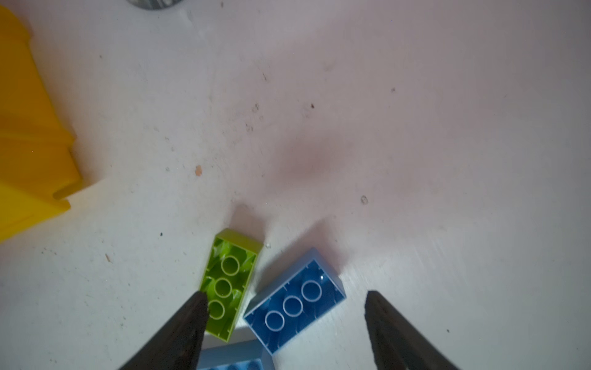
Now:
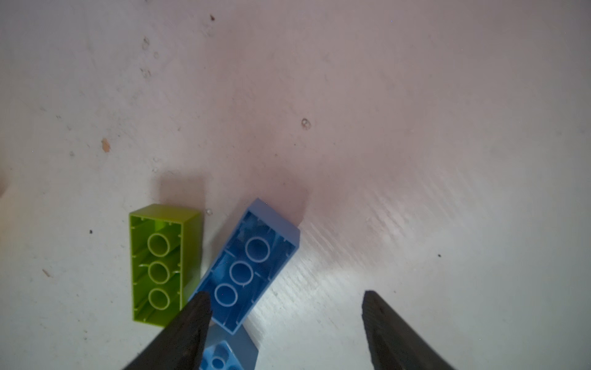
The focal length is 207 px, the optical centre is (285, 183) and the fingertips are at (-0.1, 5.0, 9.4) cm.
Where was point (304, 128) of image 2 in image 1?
[362, 203]
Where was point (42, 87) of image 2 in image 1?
[161, 113]
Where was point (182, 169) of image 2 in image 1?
[256, 206]
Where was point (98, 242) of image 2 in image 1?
[164, 244]
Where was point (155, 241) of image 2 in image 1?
[228, 261]
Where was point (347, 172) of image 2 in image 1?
[387, 245]
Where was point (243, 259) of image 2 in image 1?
[297, 295]
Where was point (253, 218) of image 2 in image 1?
[314, 265]
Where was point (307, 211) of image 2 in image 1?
[348, 266]
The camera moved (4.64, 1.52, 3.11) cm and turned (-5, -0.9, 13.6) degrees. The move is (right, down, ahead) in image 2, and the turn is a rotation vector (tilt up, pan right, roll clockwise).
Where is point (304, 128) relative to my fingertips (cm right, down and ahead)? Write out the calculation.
In image 1: (362, 203)
Lens distortion: small
With the camera's turn undone = (362, 203) rotated by (5, 0.9, -13.6) degrees = (366, 166)
Disparity in x = 366 - 304 = 62 px
Pixels from centre = 366 - 285 = 81 px
Depth = (focal length × move right - pixels from centre × move ahead) / disparity = (207 × 4.64 - 81 × 3.11) / 62 = (960.48 - 251.91) / 62 = 708.57 / 62 = 11.4 cm
Right of the camera ≈ 1.1 cm
Down from the camera ≈ -2.8 cm
From the fingertips = (right, down, depth) - fingertips = (1.1, -2.8, 11.4) - (-0.1, 5.0, 9.4) = (1.2, -7.8, 2.0) cm
Would the fingertips close on that exact spot? no
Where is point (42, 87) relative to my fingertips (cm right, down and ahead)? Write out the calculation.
In image 1: (161, 113)
Lens distortion: small
With the camera's turn undone = (161, 113) rotated by (5, 0.9, -13.6) degrees = (147, 125)
Disparity in x = 147 - 42 = 105 px
Pixels from centre = 147 - 285 = -138 px
Depth = (focal length × move right - pixels from centre × move ahead) / disparity = (207 × 4.64 - (-138) × 3.11) / 105 = (960.48 - (-429.18)) / 105 = 1389.66 / 105 = 13.2 cm
Right of the camera ≈ -15.5 cm
Down from the camera ≈ -5.8 cm
From the fingertips = (right, down, depth) - fingertips = (-15.5, -5.8, 13.2) - (-0.1, 5.0, 9.4) = (-15.4, -10.8, 3.8) cm
Would the fingertips close on that exact spot? no
